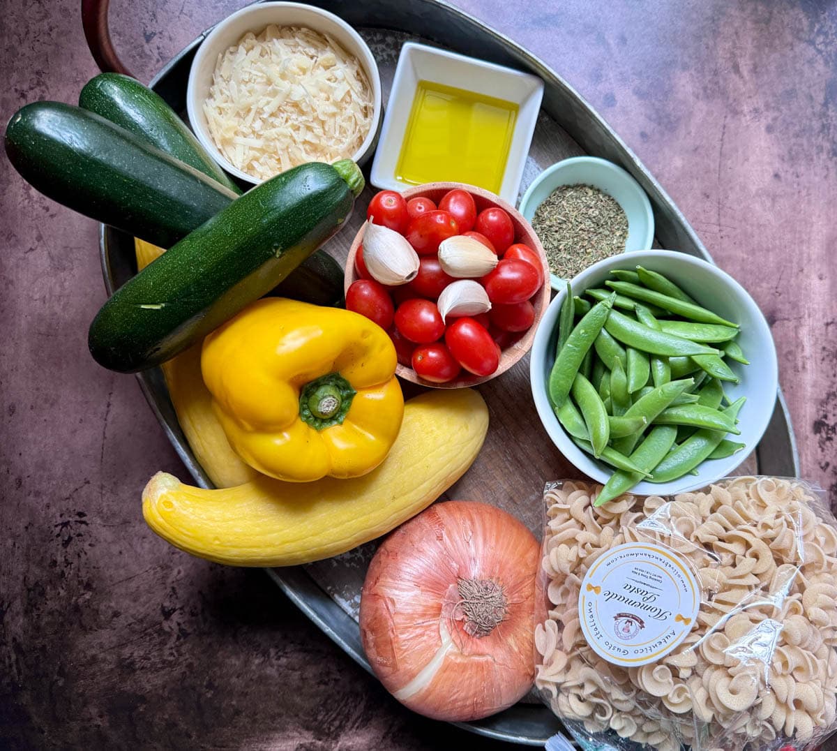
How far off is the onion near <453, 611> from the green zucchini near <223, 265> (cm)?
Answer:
21.6
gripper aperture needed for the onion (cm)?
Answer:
9.1
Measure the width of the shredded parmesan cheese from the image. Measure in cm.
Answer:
9.5
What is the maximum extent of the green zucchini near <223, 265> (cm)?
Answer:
16.2
